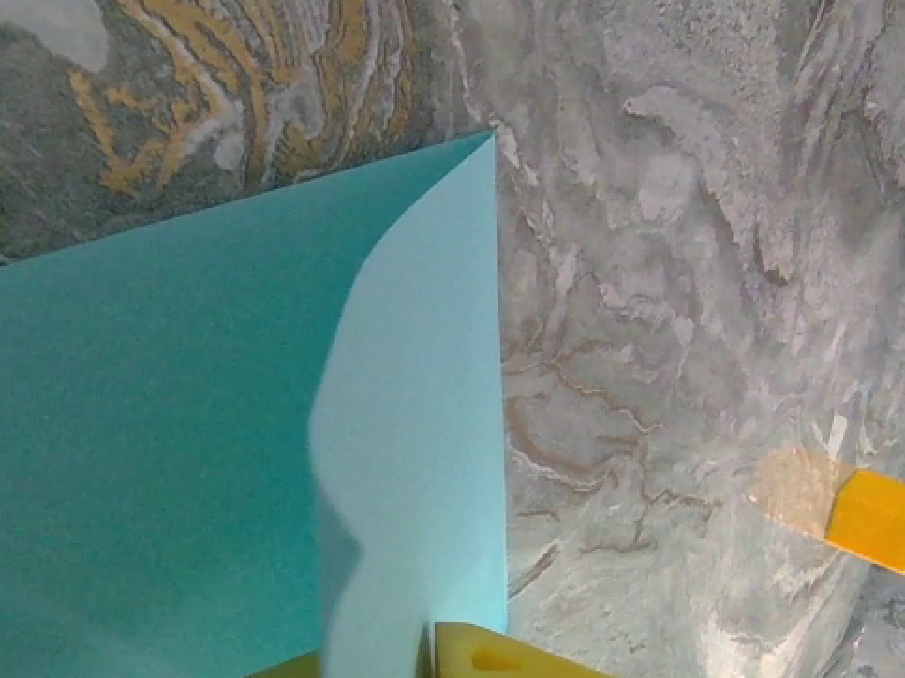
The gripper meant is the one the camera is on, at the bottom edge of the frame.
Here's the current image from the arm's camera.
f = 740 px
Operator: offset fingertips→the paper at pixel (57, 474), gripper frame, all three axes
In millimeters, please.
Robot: 41 left; 27 up; 1 forward
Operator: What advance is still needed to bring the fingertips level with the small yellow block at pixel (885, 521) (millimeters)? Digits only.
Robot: 232
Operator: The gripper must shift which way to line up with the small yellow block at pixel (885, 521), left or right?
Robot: right
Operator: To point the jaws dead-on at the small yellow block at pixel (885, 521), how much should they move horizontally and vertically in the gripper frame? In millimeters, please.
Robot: 232 right; 145 down
